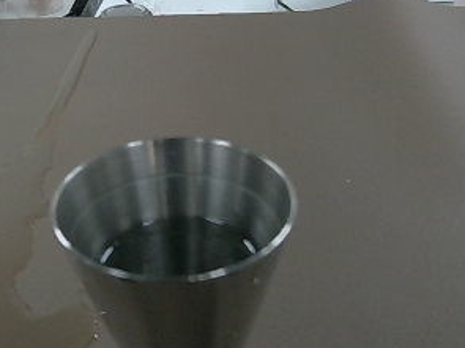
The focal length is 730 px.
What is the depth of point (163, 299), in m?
0.126
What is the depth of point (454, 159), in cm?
35.4
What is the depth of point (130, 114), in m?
0.425
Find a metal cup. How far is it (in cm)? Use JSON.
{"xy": [172, 225], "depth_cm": 16.0}
